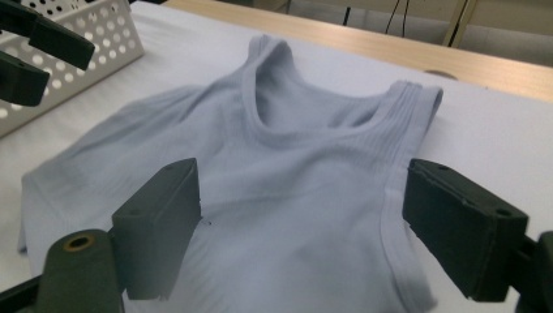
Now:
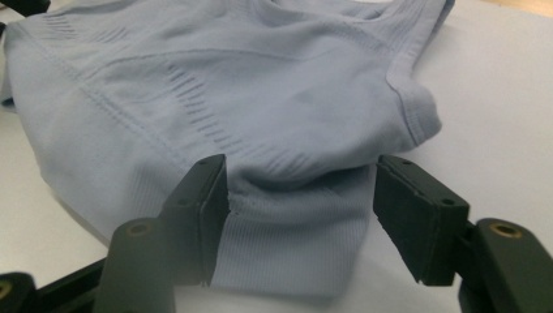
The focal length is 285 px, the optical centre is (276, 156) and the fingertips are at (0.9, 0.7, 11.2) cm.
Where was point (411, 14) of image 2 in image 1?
[401, 121]
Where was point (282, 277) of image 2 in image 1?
out of view
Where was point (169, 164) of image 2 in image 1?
out of view
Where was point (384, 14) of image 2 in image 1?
[375, 118]
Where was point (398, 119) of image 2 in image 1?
[396, 302]
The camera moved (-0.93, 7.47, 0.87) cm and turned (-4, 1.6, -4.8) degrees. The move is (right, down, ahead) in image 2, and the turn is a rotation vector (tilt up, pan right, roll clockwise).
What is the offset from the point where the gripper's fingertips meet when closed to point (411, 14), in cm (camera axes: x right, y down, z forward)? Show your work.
In image 1: (401, 121)
Lens distortion: small
Without the rotation = (401, 121) rotated by (4, -1.6, 4.8) degrees = (396, 111)
Parallax in y = 111 - 14 = 97 px
Pixels from centre = 111 - 156 = -45 px
Depth = (focal length × move down - pixels from centre × move ahead) / parallax = (285 × 7.47 - (-45) × 0.87) / 97 = (2128.95 - (-39.15)) / 97 = 2168.1 / 97 = 22.4 cm
Right of the camera ≈ 10.8 cm
Down from the camera ≈ -11.2 cm
Offset = (right, down, depth) - fingertips = (10.8, -11.2, 22.4) - (0.9, 0.7, 11.2) = (9.9, -11.9, 11.2) cm
Between the fingers? no
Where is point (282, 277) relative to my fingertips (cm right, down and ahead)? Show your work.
In image 1: out of view, so can't triangulate
Depth ≈ 10.7 cm
Right of the camera = (x - centre x) × depth / focal length = (282 - 276) × 10.7 / 285 = 0.2 cm
Down from the camera = (y - centre y) × depth / focal length = (277 - 156) × 10.7 / 285 = 4.5 cm
Offset = (right, down, depth) - fingertips = (0.2, 4.5, 10.7) - (0.9, 0.7, 11.2) = (-0.7, 3.8, -0.5) cm
Between the fingers? no
